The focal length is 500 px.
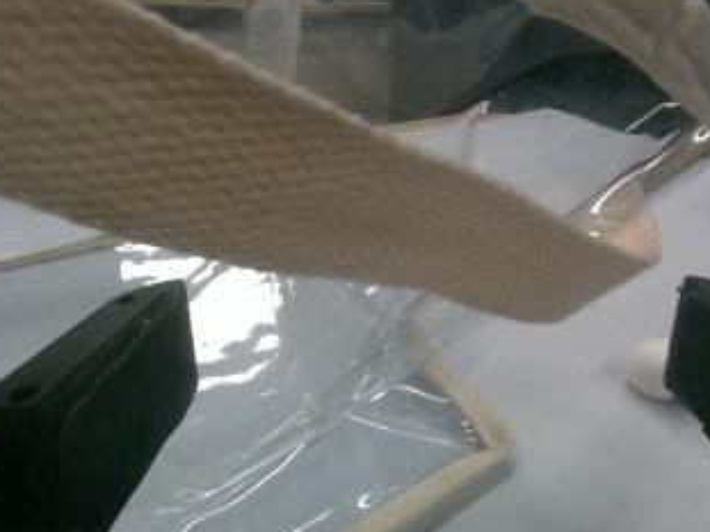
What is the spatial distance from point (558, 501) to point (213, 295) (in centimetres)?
18.6

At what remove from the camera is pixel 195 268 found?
0.288 m

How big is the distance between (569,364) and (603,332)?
3.9 centimetres

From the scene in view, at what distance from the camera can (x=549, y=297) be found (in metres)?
0.102

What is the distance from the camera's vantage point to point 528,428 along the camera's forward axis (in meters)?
0.195

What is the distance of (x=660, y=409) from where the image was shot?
206 mm

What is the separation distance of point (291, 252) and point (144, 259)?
0.258 metres

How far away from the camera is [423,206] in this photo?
75mm

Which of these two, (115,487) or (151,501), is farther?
(151,501)

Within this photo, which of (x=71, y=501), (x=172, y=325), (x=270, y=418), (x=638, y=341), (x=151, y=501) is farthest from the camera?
(x=638, y=341)

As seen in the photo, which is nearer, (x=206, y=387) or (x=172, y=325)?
(x=172, y=325)

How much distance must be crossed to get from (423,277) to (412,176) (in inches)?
1.09

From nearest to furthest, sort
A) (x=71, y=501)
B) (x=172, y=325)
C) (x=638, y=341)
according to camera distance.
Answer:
(x=71, y=501)
(x=172, y=325)
(x=638, y=341)

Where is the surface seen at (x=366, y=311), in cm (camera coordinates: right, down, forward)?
(0.6, 2.4, 26.0)

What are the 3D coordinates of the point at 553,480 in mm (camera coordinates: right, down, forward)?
(72, 77, 175)

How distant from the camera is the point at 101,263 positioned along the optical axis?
290mm

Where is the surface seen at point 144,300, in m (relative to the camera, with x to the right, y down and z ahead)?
(-0.032, 0.005, 0.078)

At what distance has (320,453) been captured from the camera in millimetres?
178

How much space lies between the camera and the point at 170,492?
0.526 feet

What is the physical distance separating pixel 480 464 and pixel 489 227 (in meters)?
0.115

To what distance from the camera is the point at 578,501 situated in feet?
0.550

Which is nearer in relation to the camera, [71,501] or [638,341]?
[71,501]

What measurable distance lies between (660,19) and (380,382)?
0.523ft
